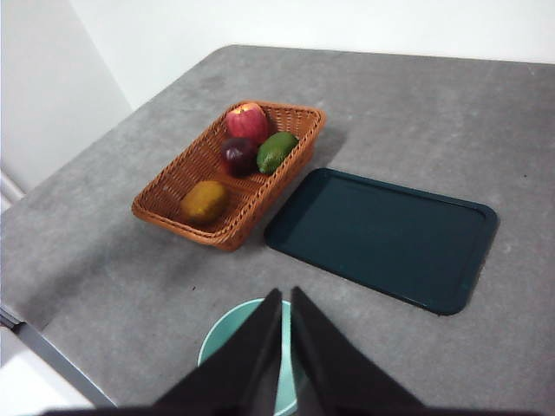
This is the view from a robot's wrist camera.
**Question:** In this image, is the dark red-purple fruit at pixel (x=238, y=155) over 120 cm away from the camera? Answer yes or no.
**Answer:** no

**Question:** Judging by depth only, is the brown wicker basket at pixel (x=166, y=191) nearer to the viewer than the flat dark teal rectangular tray at pixel (x=381, y=237)? Answer yes or no.
**Answer:** no

**Question:** Of the spot at pixel (x=166, y=321) and the green fruit at pixel (x=276, y=152), which has the smaller depth?
**Answer:** the spot at pixel (x=166, y=321)

**Question:** Along the viewing direction, how far away is the red apple at pixel (x=247, y=121)?
**Answer:** 63.6 cm

**Question:** Would the spot at pixel (x=203, y=402) be more than 3 cm from the camera in this shot? Answer yes or no.
**Answer:** yes

**Question:** Estimate the extra distance from the camera to the spot at pixel (x=456, y=71) compared with the spot at pixel (x=523, y=214).
**Answer:** 24.0 cm

